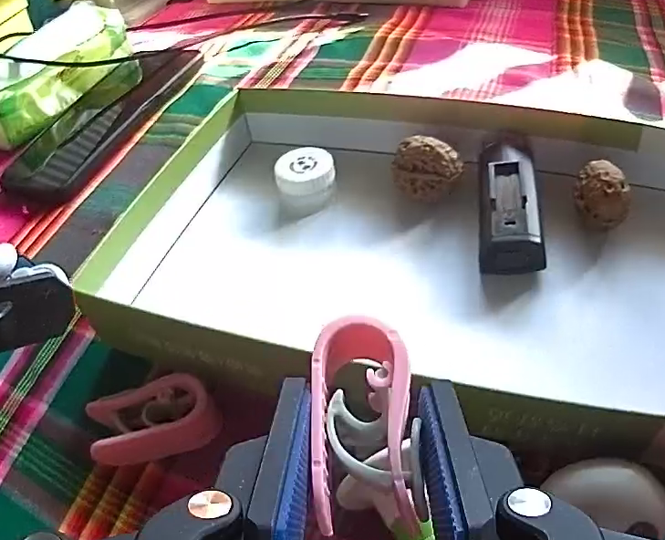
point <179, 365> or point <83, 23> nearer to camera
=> point <179, 365>
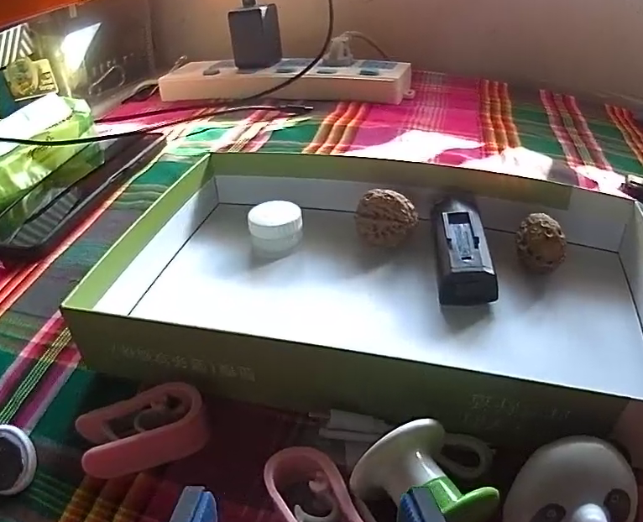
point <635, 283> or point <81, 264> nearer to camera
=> point <635, 283>
